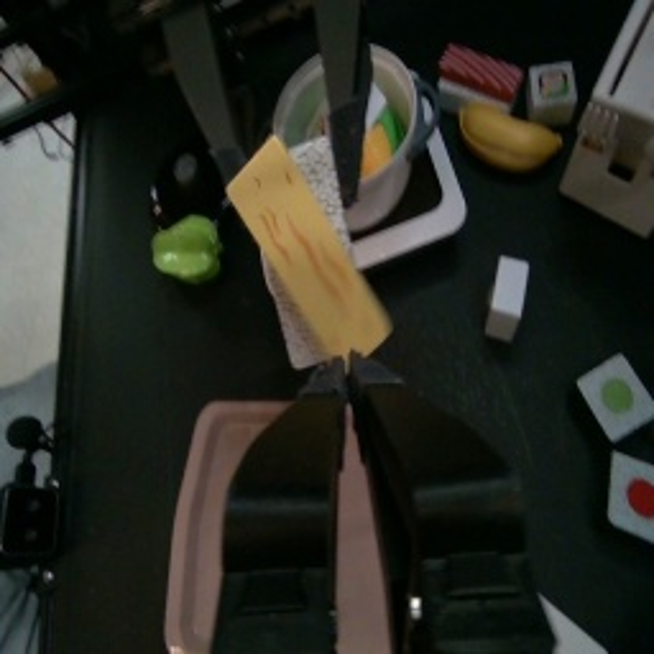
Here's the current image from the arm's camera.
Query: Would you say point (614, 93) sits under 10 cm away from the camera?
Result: Nope
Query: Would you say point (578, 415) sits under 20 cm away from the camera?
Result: Nope
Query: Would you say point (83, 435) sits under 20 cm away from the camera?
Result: Nope
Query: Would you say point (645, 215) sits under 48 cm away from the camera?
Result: Yep
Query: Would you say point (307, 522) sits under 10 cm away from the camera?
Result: Yep
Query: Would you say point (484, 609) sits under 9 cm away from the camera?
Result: Yep
